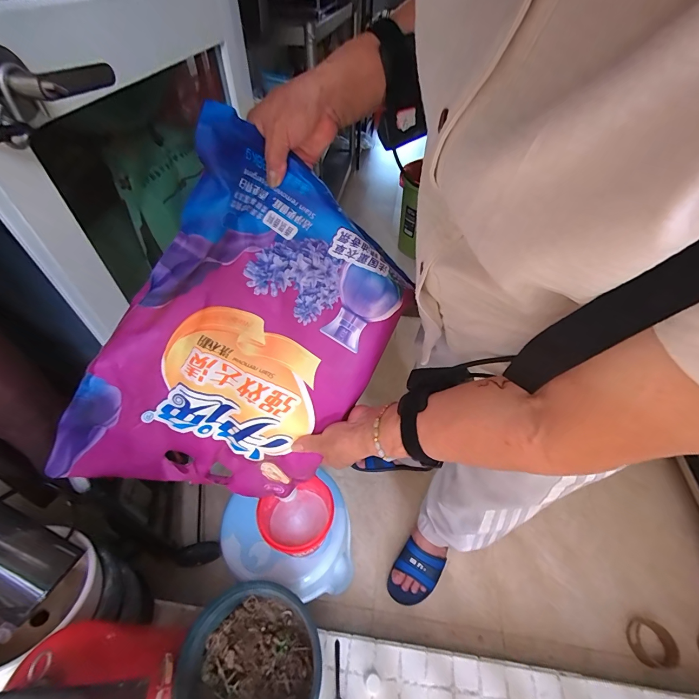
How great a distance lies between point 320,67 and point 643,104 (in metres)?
0.323

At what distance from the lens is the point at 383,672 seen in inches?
26.76

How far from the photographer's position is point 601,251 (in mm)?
132

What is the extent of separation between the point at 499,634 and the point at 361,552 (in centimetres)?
37.0

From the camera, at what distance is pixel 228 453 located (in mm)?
530

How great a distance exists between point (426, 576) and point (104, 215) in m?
1.127

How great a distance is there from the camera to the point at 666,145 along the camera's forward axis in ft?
0.337

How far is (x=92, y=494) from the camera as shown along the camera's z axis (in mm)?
565

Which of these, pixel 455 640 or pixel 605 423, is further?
pixel 455 640

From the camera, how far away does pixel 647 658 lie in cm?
79.1

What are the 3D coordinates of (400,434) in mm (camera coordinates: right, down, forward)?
(52, 86, 347)

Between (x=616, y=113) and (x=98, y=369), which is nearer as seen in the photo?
(x=616, y=113)

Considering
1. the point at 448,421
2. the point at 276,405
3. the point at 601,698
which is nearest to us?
the point at 448,421

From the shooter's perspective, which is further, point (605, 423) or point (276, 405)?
point (276, 405)

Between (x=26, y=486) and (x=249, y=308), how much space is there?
0.558 meters

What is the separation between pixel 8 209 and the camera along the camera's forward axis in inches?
16.31

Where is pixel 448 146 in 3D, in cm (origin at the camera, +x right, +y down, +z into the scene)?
(5.4, -11.1, 18.7)

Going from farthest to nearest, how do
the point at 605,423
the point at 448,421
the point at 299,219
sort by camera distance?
1. the point at 299,219
2. the point at 448,421
3. the point at 605,423

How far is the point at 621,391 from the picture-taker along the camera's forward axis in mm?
176

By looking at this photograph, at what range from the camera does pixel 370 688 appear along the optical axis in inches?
26.05

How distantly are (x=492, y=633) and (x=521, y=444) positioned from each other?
2.866 feet

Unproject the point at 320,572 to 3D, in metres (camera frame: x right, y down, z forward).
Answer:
(-0.060, 0.452, 0.694)

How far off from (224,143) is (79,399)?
34.1 cm
